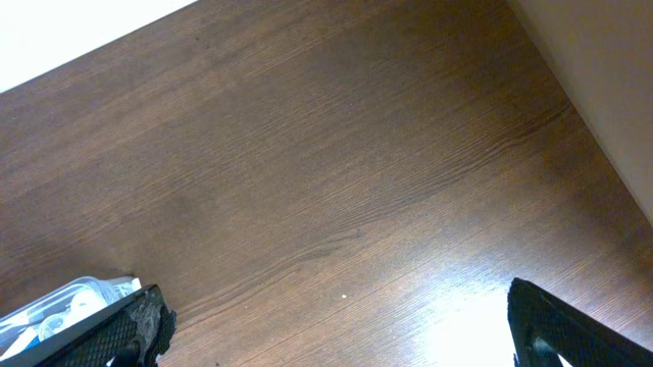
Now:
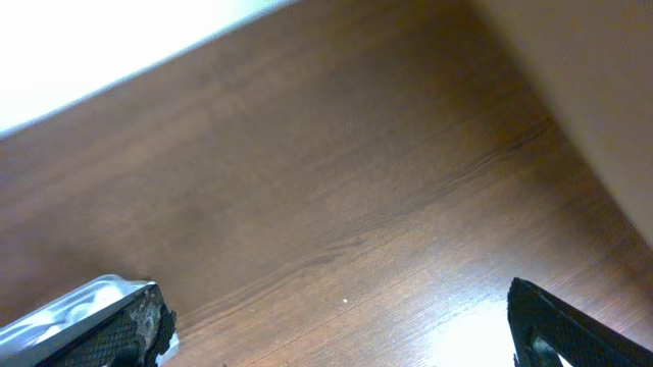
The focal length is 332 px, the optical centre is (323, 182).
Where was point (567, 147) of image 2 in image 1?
[583, 132]
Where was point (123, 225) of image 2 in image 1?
[102, 217]
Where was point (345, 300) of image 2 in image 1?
[344, 295]
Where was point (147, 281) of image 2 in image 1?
[131, 278]
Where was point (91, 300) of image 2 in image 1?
[67, 303]
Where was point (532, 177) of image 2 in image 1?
[543, 165]
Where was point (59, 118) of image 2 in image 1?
[23, 96]
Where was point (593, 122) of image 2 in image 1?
[614, 106]
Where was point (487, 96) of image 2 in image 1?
[499, 75]
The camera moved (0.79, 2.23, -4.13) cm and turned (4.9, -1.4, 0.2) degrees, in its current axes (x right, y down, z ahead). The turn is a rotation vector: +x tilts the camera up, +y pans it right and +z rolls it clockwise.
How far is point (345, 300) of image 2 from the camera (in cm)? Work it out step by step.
Match in image 1: (344, 295)
Lens distortion: small
Without the rotation = (344, 295) rotated by (-4.9, 1.4, -0.2) degrees = (353, 328)
Parallax in y = 328 - 300 = 28 px
Pixels from centre = 328 - 182 = 146 px
Depth = (focal length * move down - pixels from centre * move ahead) / parallax = (332 * 2.23 - 146 * (-4.13)) / 28 = (740.36 - (-602.98)) / 28 = 1343.34 / 28 = 48.0 cm
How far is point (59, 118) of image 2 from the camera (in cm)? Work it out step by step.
Match in image 1: (23, 96)
Lens distortion: small
Without the rotation = (23, 96) rotated by (-4.9, 1.4, -0.2) degrees = (42, 128)
Parallax in x = 42 - 59 = -17 px
Pixels from centre = 42 - 323 = -281 px
Depth = (focal length * move right - pixels from centre * move ahead) / parallax = (332 * 0.79 - (-281) * (-4.13)) / (-17) = (262.28 - 1160.53) / (-17) = -898.25 / (-17) = 52.8 cm
